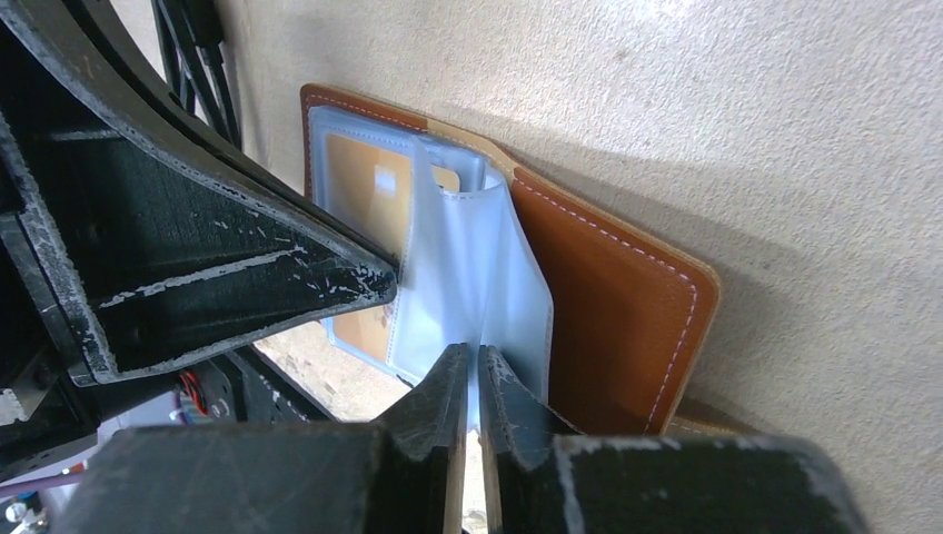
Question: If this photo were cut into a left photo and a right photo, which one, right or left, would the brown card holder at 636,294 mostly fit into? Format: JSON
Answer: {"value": "right"}

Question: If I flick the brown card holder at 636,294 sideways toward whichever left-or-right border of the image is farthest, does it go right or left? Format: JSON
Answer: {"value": "left"}

